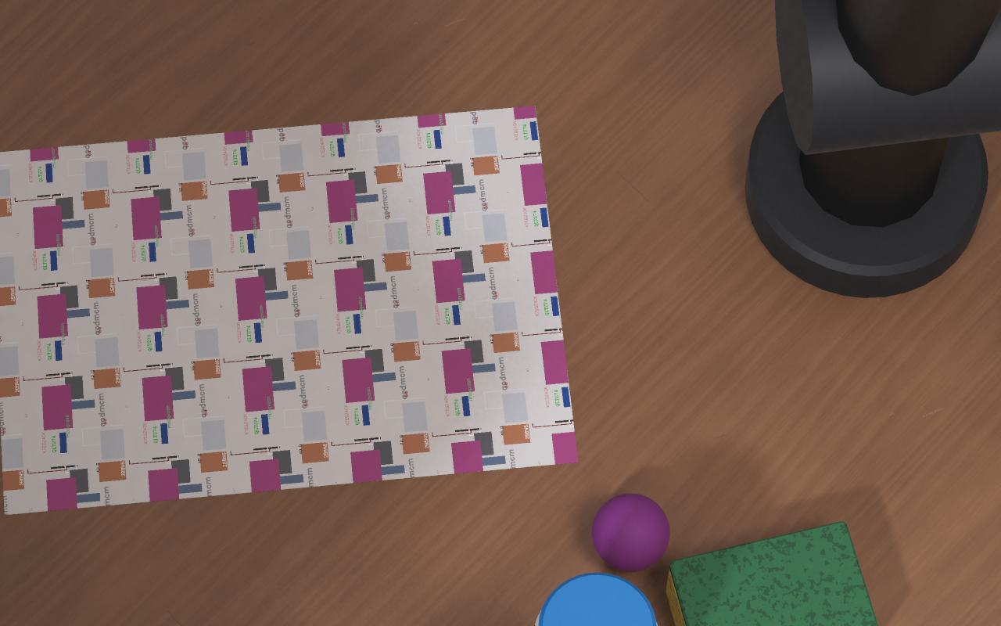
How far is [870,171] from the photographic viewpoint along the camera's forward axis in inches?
66.77

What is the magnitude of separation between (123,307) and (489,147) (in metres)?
0.216

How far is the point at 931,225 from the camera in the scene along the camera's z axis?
1753 mm

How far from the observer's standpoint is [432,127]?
181.4 centimetres

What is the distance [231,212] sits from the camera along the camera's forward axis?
179.1cm

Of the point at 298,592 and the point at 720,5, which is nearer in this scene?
the point at 298,592

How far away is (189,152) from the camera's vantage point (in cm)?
180.6

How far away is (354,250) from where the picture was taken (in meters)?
1.782

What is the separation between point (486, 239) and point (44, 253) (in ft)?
0.772

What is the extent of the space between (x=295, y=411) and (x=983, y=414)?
14.14 inches

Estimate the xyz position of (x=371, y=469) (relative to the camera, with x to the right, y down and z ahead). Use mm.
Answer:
(-67, 81, 1730)

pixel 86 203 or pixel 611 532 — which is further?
pixel 86 203

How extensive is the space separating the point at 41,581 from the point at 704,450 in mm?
348

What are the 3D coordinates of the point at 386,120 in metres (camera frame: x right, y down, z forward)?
(-0.062, -0.105, 1.815)

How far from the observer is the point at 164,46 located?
6.014ft

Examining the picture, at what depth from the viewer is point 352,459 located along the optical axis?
1733 mm

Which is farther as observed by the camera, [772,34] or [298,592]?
[772,34]

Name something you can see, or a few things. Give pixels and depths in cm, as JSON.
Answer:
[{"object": "ball", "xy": [630, 532], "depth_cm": 167.6}]
